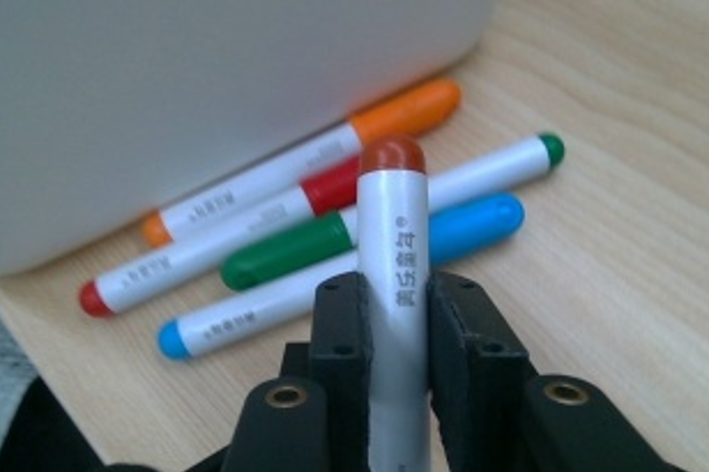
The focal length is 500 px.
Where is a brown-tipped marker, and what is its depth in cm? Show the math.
Location: (394, 153)
Endpoints: (362, 154), (422, 154)
Size in pixels = 422 - 362 = 60 px
Real size: about 1.3 cm
Distance from the camera = focal length * real size / size in pixels = 500 * 1.3 / 60 = 10.8 cm
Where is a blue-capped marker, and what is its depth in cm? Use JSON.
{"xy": [473, 224], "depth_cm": 17.3}
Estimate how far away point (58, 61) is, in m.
0.12
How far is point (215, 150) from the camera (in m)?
0.17
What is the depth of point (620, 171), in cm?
19.4
